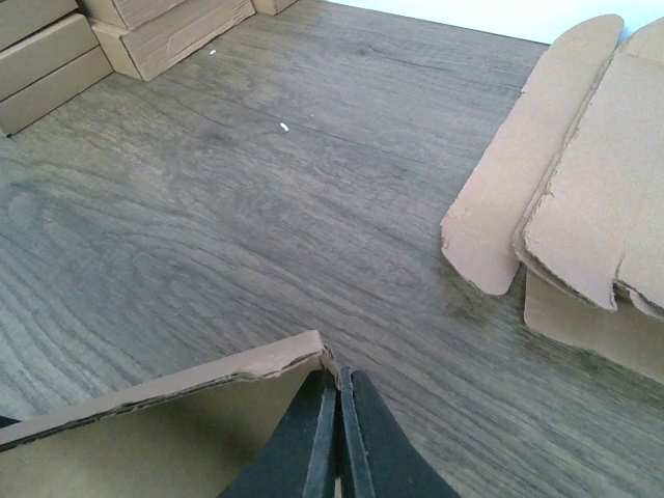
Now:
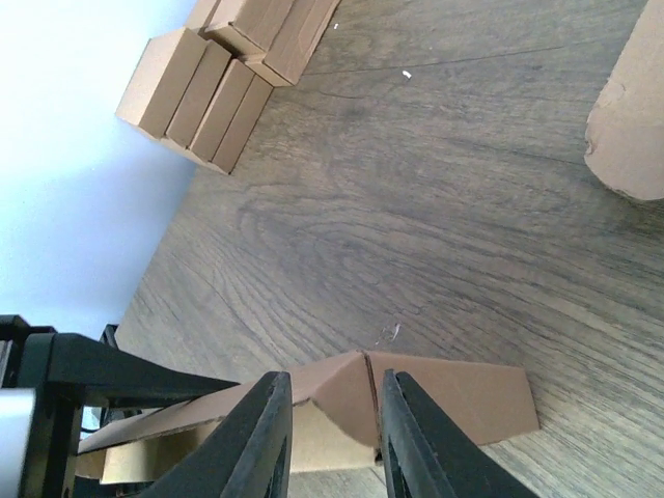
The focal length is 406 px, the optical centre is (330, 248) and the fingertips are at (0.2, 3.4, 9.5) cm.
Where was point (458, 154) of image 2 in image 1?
[326, 213]
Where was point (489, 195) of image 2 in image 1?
[352, 258]
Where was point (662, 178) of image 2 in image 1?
[496, 281]
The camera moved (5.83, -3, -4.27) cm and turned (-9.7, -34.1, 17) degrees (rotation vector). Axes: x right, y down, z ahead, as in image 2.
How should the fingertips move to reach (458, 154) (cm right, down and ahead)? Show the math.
Match in image 1: (326, 213)
Lens distortion: small
With the camera's turn undone = (326, 213) rotated by (9.7, 34.1, -17) degrees = (574, 89)
Parallax in x = 574 − 458 = 116 px
Pixels from centre = 574 − 330 = 244 px
Depth = (focal length × move right − pixels from centre × move ahead) ÷ parallax = (406 × 5.83 − 244 × (-4.27)) ÷ 116 = (2366.98 − (-1041.88)) ÷ 116 = 3408.86 ÷ 116 = 29.4 cm
Right of the camera = (x − centre x) × depth ÷ focal length = (458 − 330) × 29.4 ÷ 406 = 9.3 cm
Down from the camera = (y − centre y) × depth ÷ focal length = (154 − 248) × 29.4 ÷ 406 = -6.8 cm
Offset = (right, down, depth) − fingertips = (9.3, -6.8, 29.4) − (0.2, 3.4, 9.5) = (9.1, -10.2, 19.9) cm
Would the fingertips close on that exact spot? no
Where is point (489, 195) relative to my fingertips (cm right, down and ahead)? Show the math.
Match in image 1: (352, 258)
Lens distortion: small
With the camera's turn undone = (352, 258) rotated by (9.7, 34.1, -17) degrees = (627, 129)
Parallax in x = 627 − 489 = 138 px
Pixels from centre = 627 − 330 = 297 px
Depth = (focal length × move right − pixels from centre × move ahead) ÷ parallax = (406 × 5.83 − 297 × (-4.27)) ÷ 138 = (2366.98 − (-1268.19)) ÷ 138 = 3635.17 ÷ 138 = 26.3 cm
Right of the camera = (x − centre x) × depth ÷ focal length = (489 − 330) × 26.3 ÷ 406 = 10.3 cm
Down from the camera = (y − centre y) × depth ÷ focal length = (195 − 248) × 26.3 ÷ 406 = -3.4 cm
Offset = (right, down, depth) − fingertips = (10.3, -3.4, 26.3) − (0.2, 3.4, 9.5) = (10.1, -6.8, 16.8) cm
Would the fingertips close on that exact spot? no
